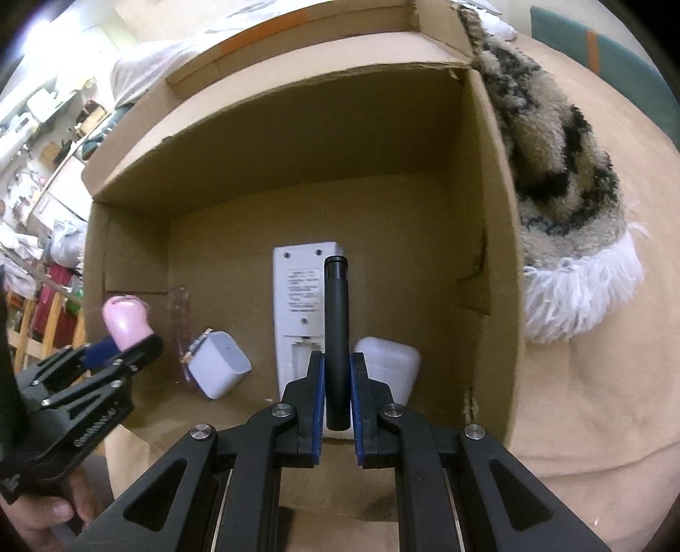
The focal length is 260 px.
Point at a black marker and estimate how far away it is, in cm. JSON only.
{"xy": [336, 335], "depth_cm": 11.8}
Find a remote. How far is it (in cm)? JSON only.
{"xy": [297, 297], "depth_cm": 16.8}
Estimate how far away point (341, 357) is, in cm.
11.6
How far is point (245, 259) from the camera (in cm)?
20.4
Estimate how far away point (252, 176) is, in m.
0.166
